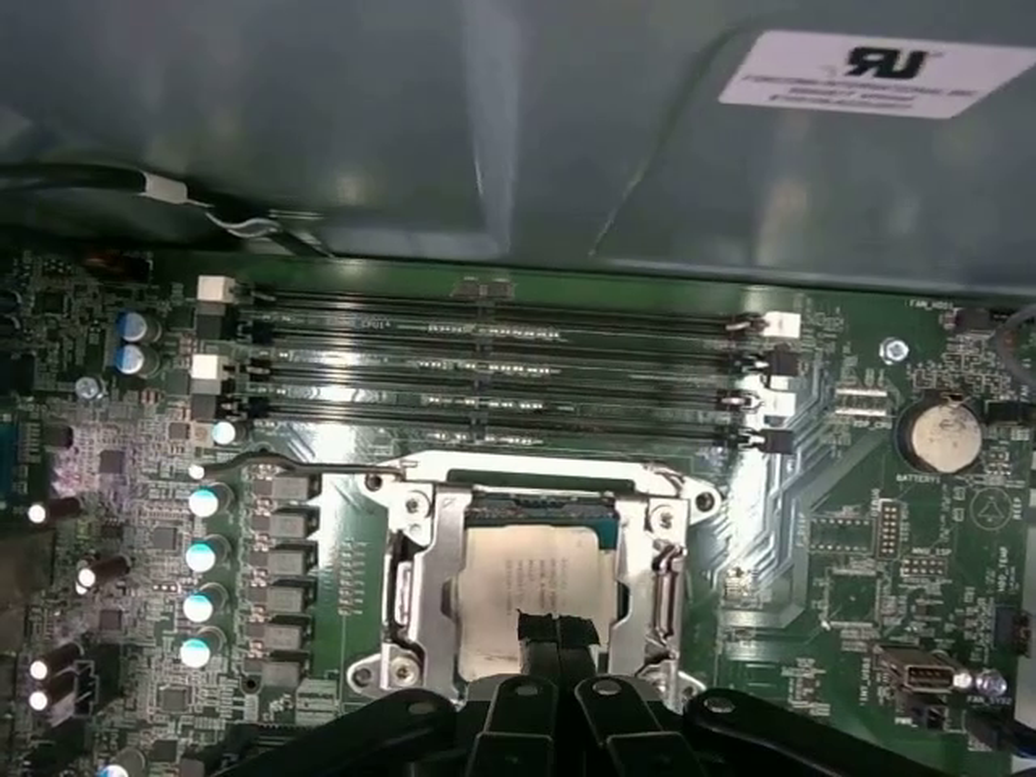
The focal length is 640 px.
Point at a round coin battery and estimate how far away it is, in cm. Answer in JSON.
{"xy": [941, 434], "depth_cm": 18.0}
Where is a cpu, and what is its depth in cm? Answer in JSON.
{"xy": [528, 593], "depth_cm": 17.5}
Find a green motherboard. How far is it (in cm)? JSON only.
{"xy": [808, 534], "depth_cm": 18.5}
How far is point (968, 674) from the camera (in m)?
0.175
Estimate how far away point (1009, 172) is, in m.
0.098
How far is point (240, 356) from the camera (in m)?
0.172
